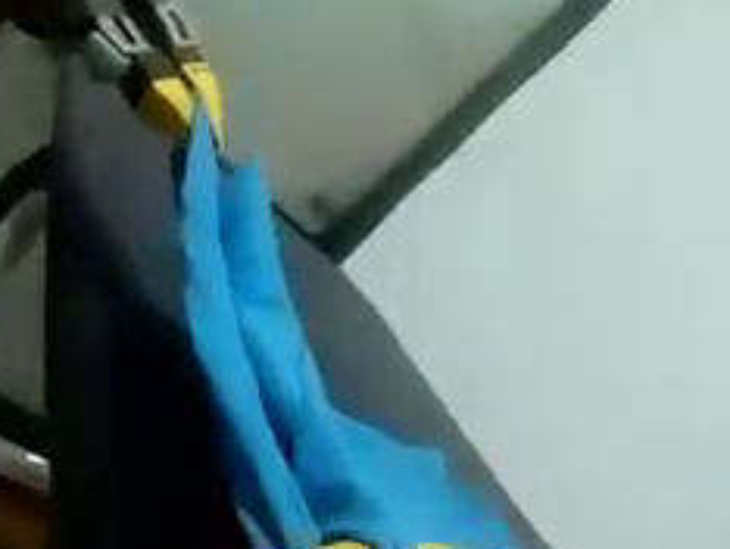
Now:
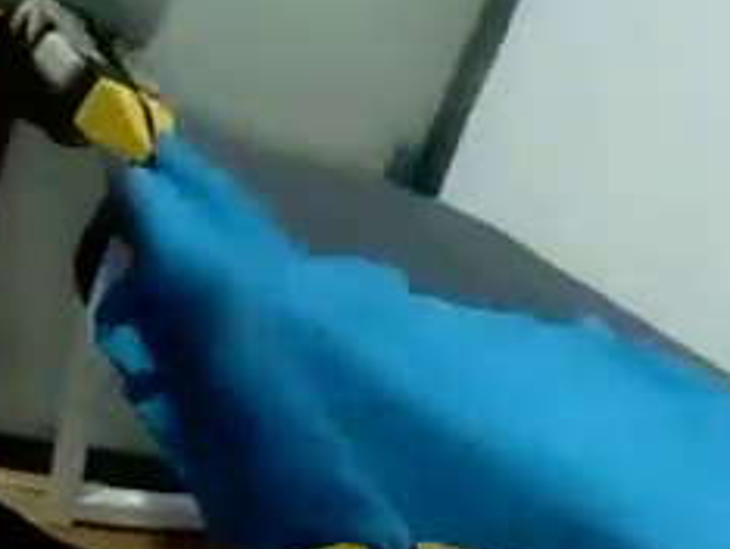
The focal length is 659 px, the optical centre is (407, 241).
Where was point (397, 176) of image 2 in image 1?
[306, 227]
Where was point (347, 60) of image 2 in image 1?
[312, 106]
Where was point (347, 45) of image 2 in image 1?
[318, 92]
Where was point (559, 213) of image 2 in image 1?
[446, 324]
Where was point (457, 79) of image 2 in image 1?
[404, 161]
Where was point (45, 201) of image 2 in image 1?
out of view
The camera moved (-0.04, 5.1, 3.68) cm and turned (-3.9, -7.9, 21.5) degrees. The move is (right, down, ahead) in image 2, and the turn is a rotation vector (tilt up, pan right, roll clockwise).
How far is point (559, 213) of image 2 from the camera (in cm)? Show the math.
Same point in image 1: (446, 324)
Lens distortion: small
Without the rotation = (446, 324) rotated by (3.9, 7.9, -21.5) degrees = (556, 244)
Disparity in y = 244 − 213 = 31 px
Pixels from centre = 244 − 241 = 3 px
Depth = (focal length × move down − pixels from centre × move ahead) ÷ disparity = (659 × 5.1 − 3 × 3.68) ÷ 31 = (3360.9 − 11.04) ÷ 31 = 3349.86 ÷ 31 = 108.1 cm
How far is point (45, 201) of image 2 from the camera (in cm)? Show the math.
Same point in image 1: out of view, so can't triangulate
Estimated depth ≈ 99.1 cm
